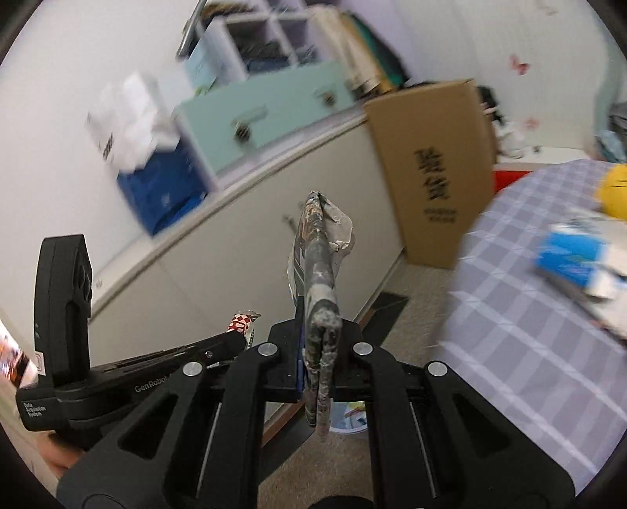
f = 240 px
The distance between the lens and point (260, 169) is 69.8 cm.
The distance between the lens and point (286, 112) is 75.6 cm.
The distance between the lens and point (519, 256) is 15.7 cm.
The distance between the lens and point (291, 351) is 8.1 cm.
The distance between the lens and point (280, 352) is 7.9 cm.
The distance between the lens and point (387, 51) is 90.6 cm.
